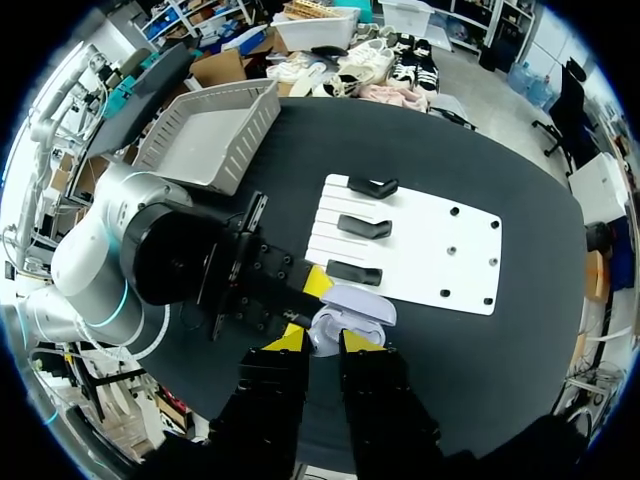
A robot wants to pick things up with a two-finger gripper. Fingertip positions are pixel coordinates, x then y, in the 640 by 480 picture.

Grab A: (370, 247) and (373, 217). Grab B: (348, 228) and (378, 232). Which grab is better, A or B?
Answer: A

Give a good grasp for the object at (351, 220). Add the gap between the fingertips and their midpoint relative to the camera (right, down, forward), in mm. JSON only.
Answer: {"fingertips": [[360, 245], [366, 216]], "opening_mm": 42, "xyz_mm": [52, -28, 279]}

